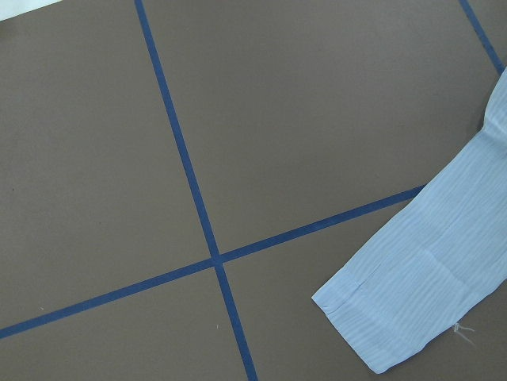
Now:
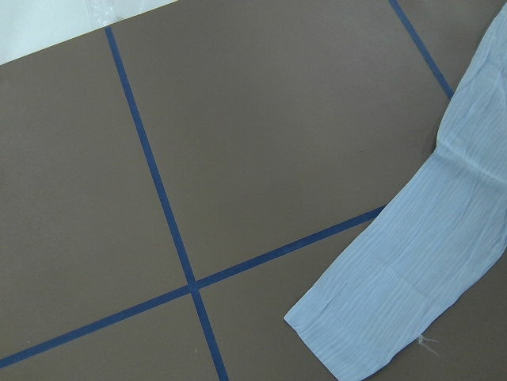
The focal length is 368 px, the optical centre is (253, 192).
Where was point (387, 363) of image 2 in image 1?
[420, 350]
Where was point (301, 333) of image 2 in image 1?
[330, 314]
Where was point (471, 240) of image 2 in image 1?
out of view
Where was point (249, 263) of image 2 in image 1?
[277, 239]
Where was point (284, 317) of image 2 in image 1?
[312, 297]
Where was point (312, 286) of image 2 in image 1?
[343, 266]
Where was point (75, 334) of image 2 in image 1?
[91, 303]
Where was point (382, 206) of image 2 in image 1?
[422, 185]
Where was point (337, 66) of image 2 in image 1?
[379, 32]
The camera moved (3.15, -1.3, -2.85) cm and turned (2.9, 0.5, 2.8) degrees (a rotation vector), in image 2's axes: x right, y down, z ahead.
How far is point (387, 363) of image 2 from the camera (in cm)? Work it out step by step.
Same point in image 1: (420, 350)
Lens distortion: small
With the camera's turn undone = (420, 350) rotated by (-2.9, -0.5, -2.8) degrees = (428, 363)
Shift in x = 428 − 387 = 41 px
Pixels from centre = 428 − 253 = 175 px
Depth = (focal length × move right − pixels from centre × move ahead) / shift = (368 × 3.15 − 175 × (-2.85)) / 41 = (1159.2 − (-498.75)) / 41 = 1657.95 / 41 = 40.4 cm
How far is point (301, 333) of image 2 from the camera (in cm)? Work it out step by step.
Same point in image 1: (330, 314)
Lens distortion: small
With the camera's turn undone = (330, 314) rotated by (-2.9, -0.5, -2.8) degrees = (334, 331)
Shift in x = 334 − 301 = 33 px
Pixels from centre = 334 − 253 = 81 px
Depth = (focal length × move right − pixels from centre × move ahead) / shift = (368 × 3.15 − 81 × (-2.85)) / 33 = (1159.2 − (-230.85)) / 33 = 1390.05 / 33 = 42.1 cm
